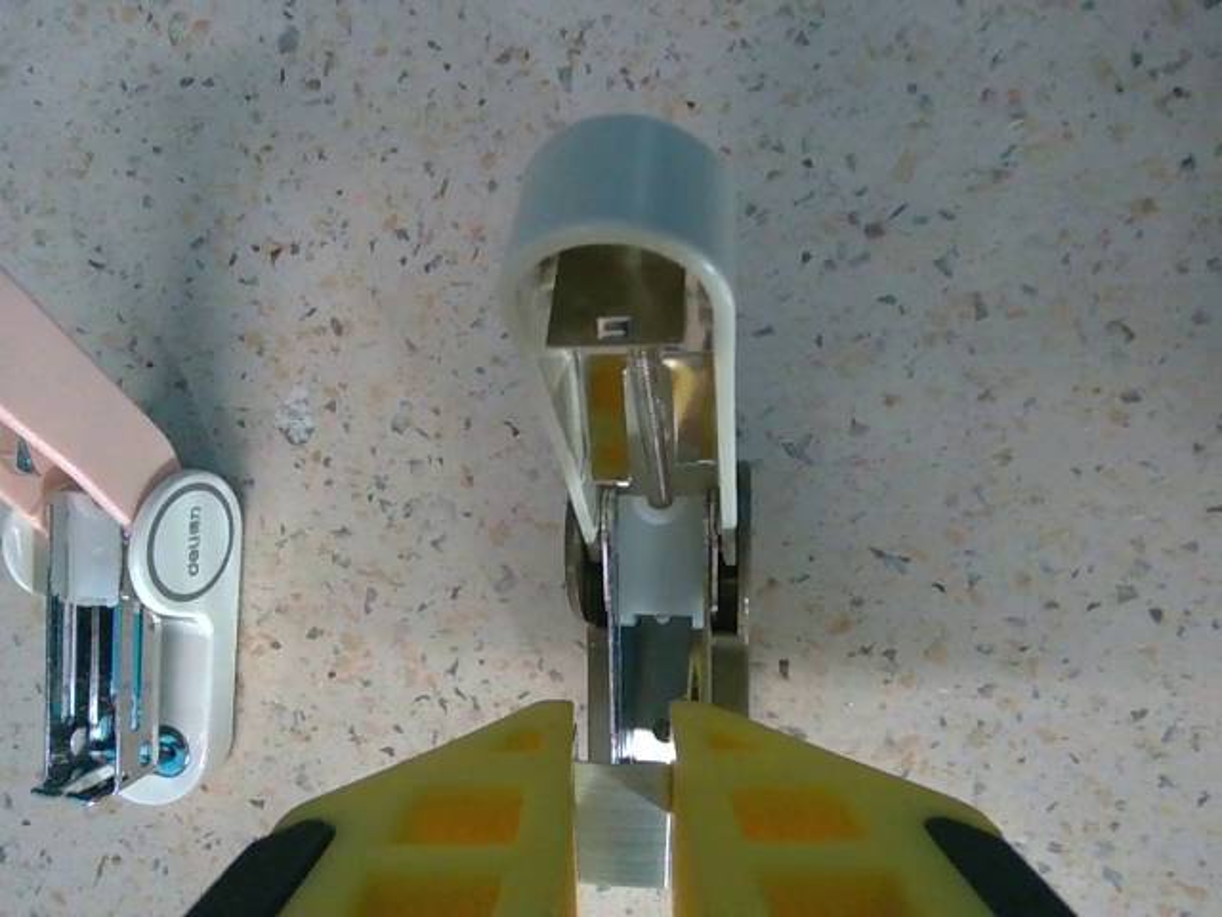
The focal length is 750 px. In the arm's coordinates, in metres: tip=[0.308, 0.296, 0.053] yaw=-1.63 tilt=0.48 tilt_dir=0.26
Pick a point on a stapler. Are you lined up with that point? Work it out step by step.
Stapler: at (121, 535)
Going straight down, the gripper lands at: (624, 744)
Offset right in the picture ≈ -0.088 m
Offset up in the picture ≈ 0.024 m
Picture right, in the arm's axes = (cos(yaw), sin(yaw)) = (cos(-1.63), sin(-1.63)) = (-0.059, -0.998)
Picture up, in the arm's axes = (-sin(yaw), cos(yaw)) = (0.998, -0.059)
Move = offset right × picture right + offset up × picture up = -0.088 × (-0.059, -0.998) + 0.024 × (0.998, -0.059) = (0.029, 0.086) m
Target = tip + move = (0.308, 0.296) + (0.029, 0.086) = (0.337, 0.382) m
Length of the move = √(0.029² + 0.086²) = 0.091 m
Lined up (within 0.02 m)? 0.091 ≥ 0.02, so no
